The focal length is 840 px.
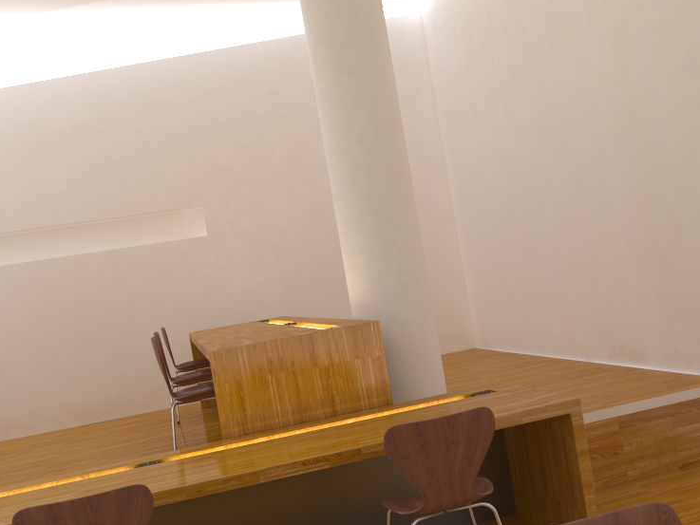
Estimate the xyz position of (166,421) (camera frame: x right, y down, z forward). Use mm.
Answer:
(-1360, 1180, 6310)

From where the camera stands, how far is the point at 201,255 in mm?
7232

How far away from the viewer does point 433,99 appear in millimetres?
7753

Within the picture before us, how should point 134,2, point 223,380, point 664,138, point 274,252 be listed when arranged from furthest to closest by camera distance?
point 274,252 → point 134,2 → point 664,138 → point 223,380

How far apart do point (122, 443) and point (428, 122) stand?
3.96 meters

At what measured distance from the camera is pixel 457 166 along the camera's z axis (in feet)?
24.5

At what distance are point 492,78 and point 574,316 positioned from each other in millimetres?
1980

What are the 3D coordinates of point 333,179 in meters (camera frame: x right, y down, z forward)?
(-0.08, -0.43, 4.37)

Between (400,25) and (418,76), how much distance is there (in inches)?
19.2

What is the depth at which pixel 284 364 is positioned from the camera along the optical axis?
12.0 ft

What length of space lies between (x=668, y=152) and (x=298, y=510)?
265cm

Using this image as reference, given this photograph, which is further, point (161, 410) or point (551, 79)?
point (161, 410)

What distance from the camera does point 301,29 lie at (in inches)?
301

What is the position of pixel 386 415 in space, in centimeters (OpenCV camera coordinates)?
(15, 64, 348)

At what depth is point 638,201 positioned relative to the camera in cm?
475

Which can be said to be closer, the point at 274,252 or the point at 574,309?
the point at 574,309

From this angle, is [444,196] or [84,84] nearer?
[84,84]

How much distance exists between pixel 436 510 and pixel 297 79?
5.37m

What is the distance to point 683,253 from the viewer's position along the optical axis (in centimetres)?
441

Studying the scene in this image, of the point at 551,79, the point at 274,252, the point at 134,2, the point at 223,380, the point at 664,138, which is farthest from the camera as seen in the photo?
the point at 274,252

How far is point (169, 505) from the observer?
11.4 feet

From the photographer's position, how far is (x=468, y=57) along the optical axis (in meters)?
6.84

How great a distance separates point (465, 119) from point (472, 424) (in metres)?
4.72
